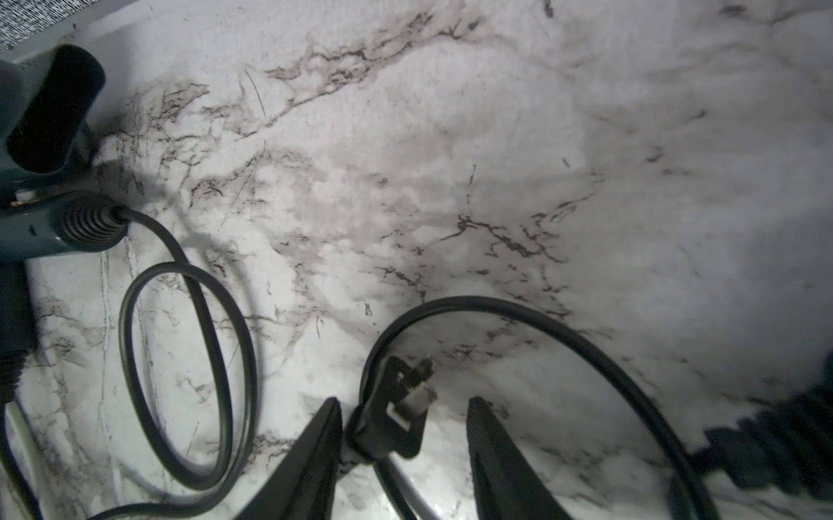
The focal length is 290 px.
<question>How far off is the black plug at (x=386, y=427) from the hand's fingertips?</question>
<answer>Estimated at 1.1 centimetres.</answer>
